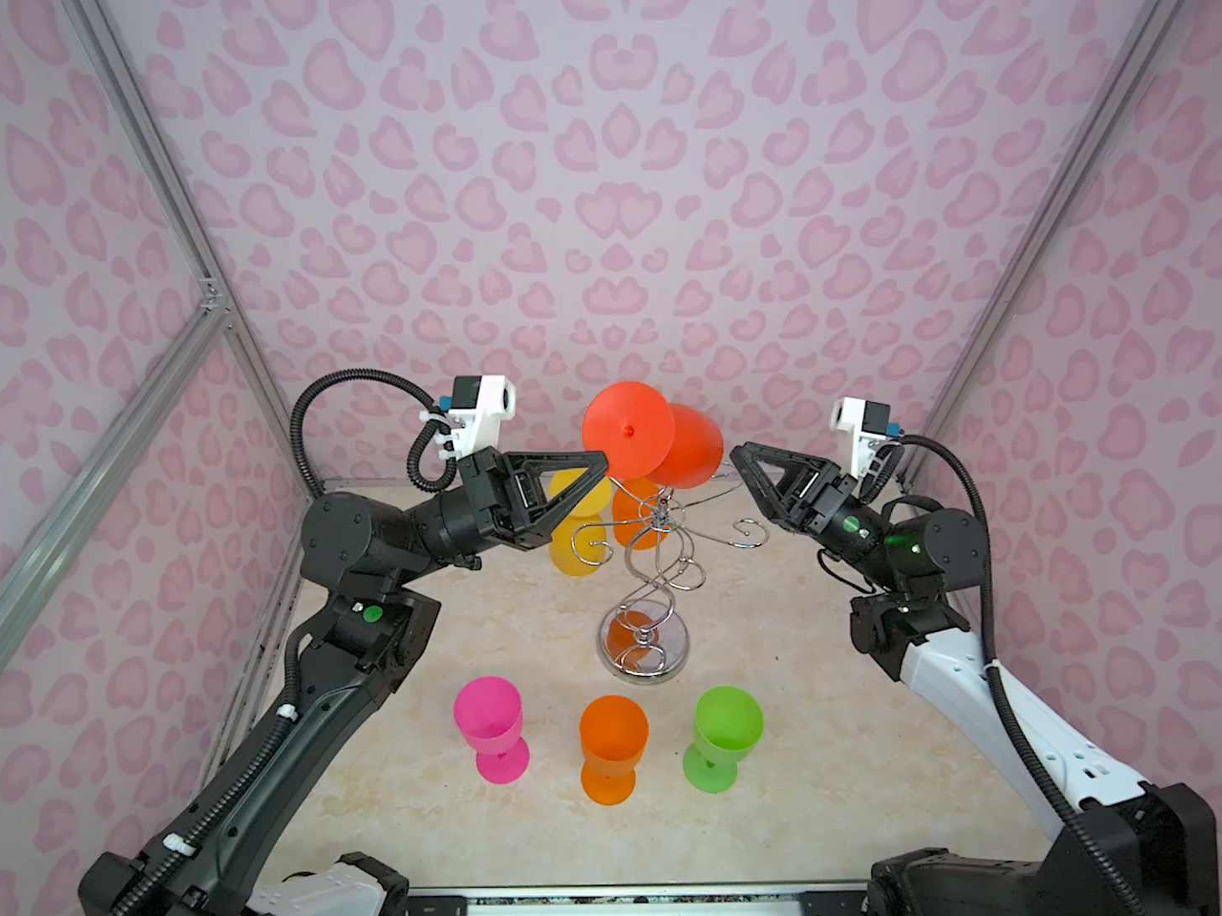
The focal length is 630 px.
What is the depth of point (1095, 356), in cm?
83.4
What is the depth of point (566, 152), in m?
0.836
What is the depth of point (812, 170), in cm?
84.8
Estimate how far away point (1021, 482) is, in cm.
97.4
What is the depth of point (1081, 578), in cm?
86.2
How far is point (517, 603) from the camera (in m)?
1.051
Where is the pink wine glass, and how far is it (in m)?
(488, 711), 0.792 m
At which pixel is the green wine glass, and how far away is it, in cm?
(730, 725), 80.7 cm
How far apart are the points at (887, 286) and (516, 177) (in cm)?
58.3
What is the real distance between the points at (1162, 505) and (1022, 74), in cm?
54.9
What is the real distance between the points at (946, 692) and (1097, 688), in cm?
49.1
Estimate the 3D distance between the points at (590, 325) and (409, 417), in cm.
37.6
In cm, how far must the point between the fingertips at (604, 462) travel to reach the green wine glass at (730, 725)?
47.1
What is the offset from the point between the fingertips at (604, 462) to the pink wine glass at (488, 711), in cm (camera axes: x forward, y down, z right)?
30.0, 28.2, -13.5
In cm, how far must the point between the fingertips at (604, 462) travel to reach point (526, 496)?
6.7
